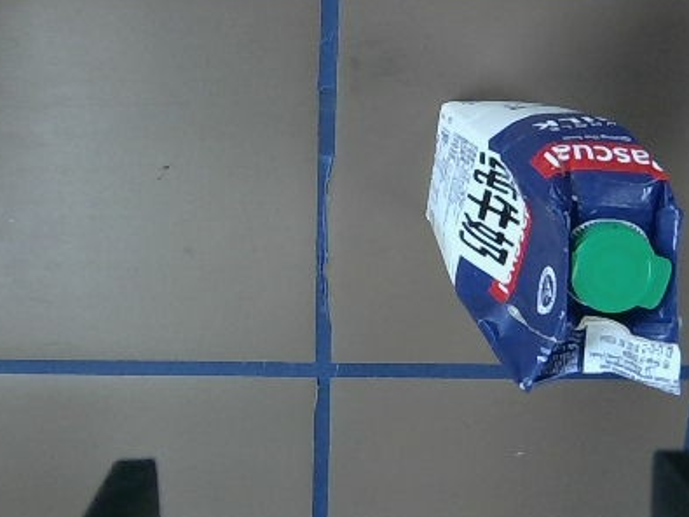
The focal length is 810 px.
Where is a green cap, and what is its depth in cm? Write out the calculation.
Position in the image: (618, 275)
Edge pixels: (573, 267), (670, 267)
Size in the image = 670 − 573 = 97 px
Actual size ≈ 3.5 cm
Depth = focal length × actual size / size in the image = 810 × 3.5 / 97 = 29.2 cm
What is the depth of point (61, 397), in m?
0.510
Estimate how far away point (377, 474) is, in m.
0.526
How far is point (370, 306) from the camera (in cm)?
49.5
